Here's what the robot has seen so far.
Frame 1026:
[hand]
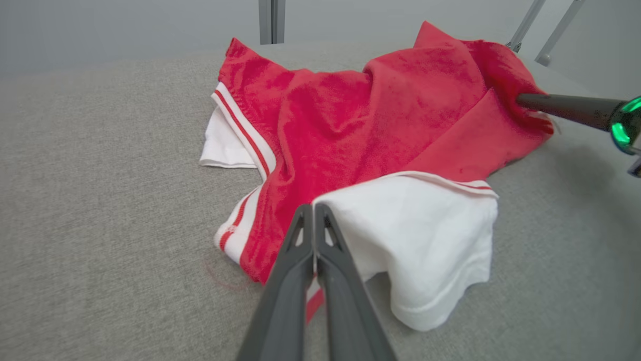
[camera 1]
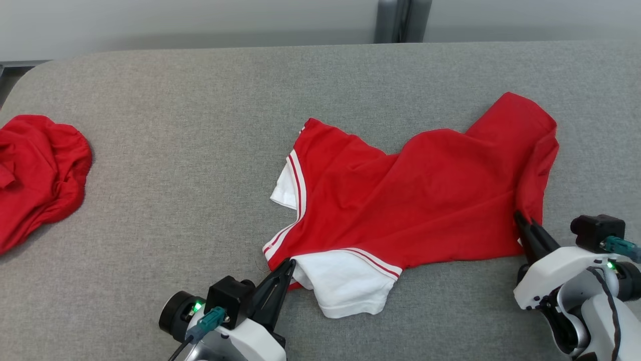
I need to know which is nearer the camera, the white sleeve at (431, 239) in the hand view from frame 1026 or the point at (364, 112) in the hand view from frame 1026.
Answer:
white sleeve at (431, 239) in the hand view from frame 1026
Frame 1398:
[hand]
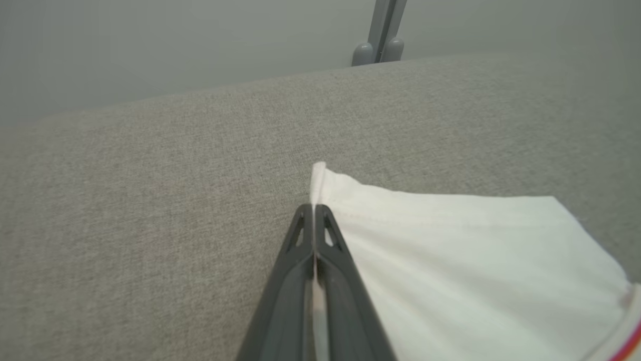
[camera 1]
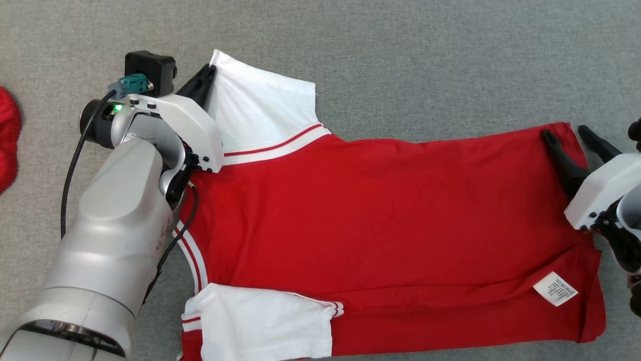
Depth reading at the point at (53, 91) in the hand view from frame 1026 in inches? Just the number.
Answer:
9.0
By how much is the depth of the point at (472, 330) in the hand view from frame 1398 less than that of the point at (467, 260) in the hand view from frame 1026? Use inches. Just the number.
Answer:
1.7
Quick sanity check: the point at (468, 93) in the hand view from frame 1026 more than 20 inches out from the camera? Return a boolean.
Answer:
false
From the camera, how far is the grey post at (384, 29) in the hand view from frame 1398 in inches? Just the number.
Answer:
20.0
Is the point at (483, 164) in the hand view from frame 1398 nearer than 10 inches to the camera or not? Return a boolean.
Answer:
true
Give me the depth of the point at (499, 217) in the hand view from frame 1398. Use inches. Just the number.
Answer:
5.1
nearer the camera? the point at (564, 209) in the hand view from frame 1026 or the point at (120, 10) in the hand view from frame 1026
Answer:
point at (564, 209) in the hand view from frame 1026
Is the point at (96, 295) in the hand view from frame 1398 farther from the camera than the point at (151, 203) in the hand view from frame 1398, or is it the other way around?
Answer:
point at (151, 203) in the hand view from frame 1398
